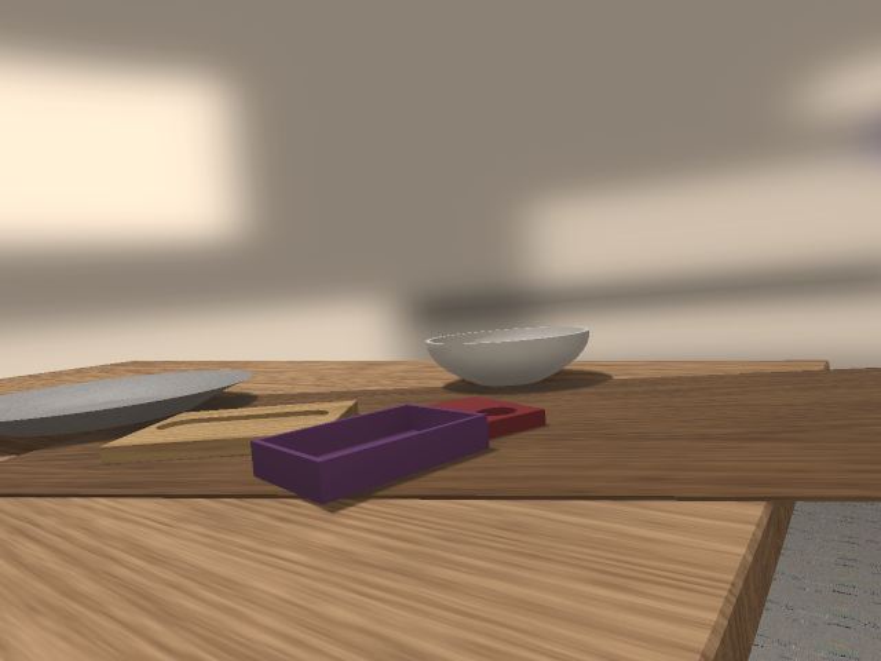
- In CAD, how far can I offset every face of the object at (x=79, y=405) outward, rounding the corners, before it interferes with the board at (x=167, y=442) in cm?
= 1.5
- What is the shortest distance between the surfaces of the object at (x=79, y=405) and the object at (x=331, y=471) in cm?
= 19.4
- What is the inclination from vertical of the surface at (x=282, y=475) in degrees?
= 0
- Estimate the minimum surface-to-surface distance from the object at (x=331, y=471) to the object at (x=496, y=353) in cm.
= 12.9
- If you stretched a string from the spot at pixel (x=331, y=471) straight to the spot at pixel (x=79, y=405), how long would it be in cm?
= 47.5
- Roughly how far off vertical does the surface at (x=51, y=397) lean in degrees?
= 70
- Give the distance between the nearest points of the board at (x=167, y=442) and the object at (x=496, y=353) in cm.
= 9.6
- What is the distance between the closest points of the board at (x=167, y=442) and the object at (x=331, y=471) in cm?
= 1.5
